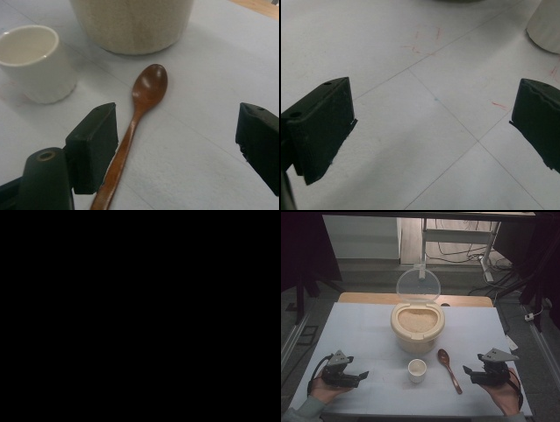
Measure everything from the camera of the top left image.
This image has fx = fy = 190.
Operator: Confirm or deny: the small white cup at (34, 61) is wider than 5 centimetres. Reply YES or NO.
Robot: YES.
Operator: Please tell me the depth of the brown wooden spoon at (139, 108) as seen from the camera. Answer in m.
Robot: About 0.225 metres.
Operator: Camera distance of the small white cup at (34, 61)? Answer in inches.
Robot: About 7.0 inches.
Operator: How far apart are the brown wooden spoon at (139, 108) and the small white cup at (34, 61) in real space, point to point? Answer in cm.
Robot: About 11.5 centimetres.
